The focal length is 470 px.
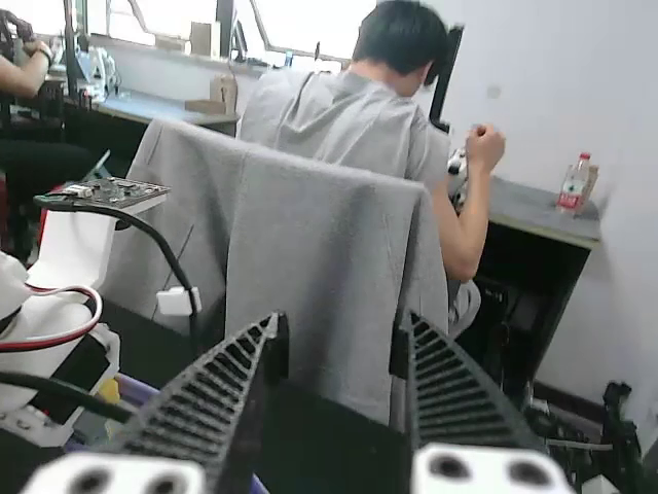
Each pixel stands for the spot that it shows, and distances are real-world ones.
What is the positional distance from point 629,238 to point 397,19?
46.84 inches

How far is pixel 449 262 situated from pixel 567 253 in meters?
0.832

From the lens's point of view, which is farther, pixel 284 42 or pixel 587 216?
pixel 284 42

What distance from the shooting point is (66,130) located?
80.90 inches

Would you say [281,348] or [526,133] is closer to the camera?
[281,348]

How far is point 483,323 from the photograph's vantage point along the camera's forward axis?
1539 millimetres

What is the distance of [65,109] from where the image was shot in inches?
79.19

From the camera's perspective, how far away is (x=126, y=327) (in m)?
0.589

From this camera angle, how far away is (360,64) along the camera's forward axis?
885mm

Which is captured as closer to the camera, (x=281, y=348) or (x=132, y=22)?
(x=281, y=348)

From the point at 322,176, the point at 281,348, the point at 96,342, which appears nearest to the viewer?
the point at 281,348

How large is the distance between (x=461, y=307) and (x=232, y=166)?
593 millimetres

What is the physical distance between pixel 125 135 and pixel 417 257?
69.84 inches

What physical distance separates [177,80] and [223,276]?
1.964 m

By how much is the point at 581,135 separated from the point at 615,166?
15.3 centimetres

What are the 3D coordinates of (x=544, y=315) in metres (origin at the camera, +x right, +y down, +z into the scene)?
(0.730, 0.241, 1.545)

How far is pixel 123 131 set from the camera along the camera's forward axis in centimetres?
203.6

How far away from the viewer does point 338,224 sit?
654 mm

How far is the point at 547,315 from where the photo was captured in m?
1.540

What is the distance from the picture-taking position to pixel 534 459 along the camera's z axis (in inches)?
3.06

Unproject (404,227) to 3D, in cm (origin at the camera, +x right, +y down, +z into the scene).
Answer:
(11.1, -2.0, 63.4)

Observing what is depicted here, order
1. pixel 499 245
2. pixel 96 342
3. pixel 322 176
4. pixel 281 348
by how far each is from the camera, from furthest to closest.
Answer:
pixel 499 245, pixel 322 176, pixel 96 342, pixel 281 348

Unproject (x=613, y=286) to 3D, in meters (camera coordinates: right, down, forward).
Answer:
(0.979, 0.149, 1.581)
